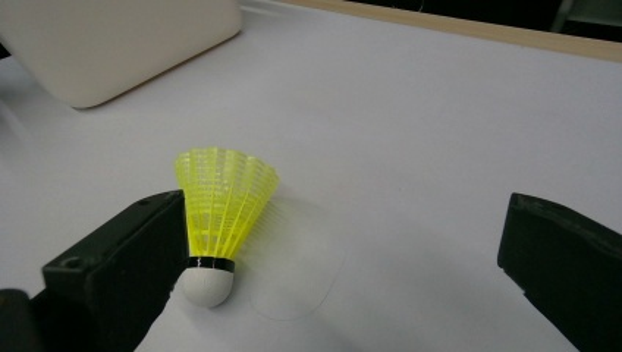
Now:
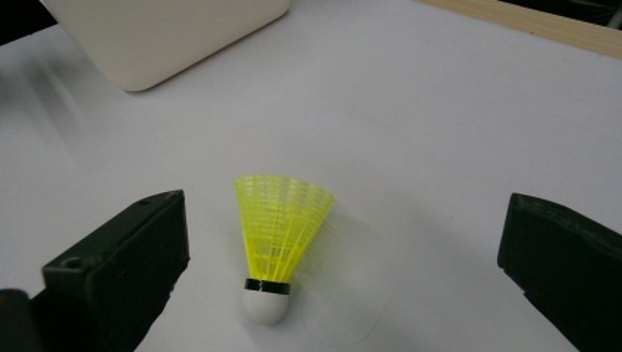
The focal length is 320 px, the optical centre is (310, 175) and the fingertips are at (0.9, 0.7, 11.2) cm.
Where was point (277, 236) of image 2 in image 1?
[216, 209]
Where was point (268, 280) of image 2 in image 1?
[208, 255]
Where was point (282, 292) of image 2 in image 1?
[225, 269]
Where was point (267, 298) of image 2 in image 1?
[207, 274]
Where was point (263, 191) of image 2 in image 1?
[199, 164]
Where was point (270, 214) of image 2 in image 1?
[208, 187]
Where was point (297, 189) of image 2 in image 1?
[234, 160]
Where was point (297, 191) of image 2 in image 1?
[234, 162]
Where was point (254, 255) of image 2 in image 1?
[194, 233]
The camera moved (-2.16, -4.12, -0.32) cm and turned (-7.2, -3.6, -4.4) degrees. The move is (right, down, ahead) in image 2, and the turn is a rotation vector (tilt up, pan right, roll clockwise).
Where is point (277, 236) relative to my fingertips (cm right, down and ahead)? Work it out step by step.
In image 1: (216, 209)
Lens distortion: small
With the camera's turn undone = (216, 209) rotated by (7.2, 3.6, 4.4) degrees = (237, 162)
Shift in y = 162 - 236 = -74 px
Pixels from centre = 162 - 175 = -13 px
Depth = (focal length * move down - pixels from centre * move ahead) / shift = (320 * (-4.12) - (-13) * (-0.32)) / (-74) = (-1318.4 - 4.16) / (-74) = -1322.56 / (-74) = 17.9 cm
Right of the camera = (x - centre x) * depth / focal length = (277 - 310) * 17.9 / 320 = -1.8 cm
Down from the camera = (y - centre y) * depth / focal length = (236 - 175) * 17.9 / 320 = 3.4 cm
Offset = (right, down, depth) - fingertips = (-1.8, 3.4, 17.9) - (0.9, 0.7, 11.2) = (-2.7, 2.7, 6.7) cm
Would the fingertips close on that exact spot? no
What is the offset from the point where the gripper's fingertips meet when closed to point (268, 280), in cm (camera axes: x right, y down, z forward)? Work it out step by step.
In image 1: (208, 255)
Lens distortion: small
With the camera's turn undone = (208, 255) rotated by (7.2, 3.6, 4.4) degrees = (228, 205)
Shift in y = 205 - 280 = -75 px
Pixels from centre = 205 - 175 = 30 px
Depth = (focal length * move down - pixels from centre * move ahead) / shift = (320 * (-4.12) - 30 * (-0.32)) / (-75) = (-1318.4 - (-9.6)) / (-75) = -1308.8 / (-75) = 17.5 cm
Right of the camera = (x - centre x) * depth / focal length = (268 - 310) * 17.5 / 320 = -2.3 cm
Down from the camera = (y - centre y) * depth / focal length = (280 - 175) * 17.5 / 320 = 5.7 cm
Offset = (right, down, depth) - fingertips = (-2.3, 5.7, 17.5) - (0.9, 0.7, 11.2) = (-3.2, 5.0, 6.3) cm
Would the fingertips close on that exact spot? no
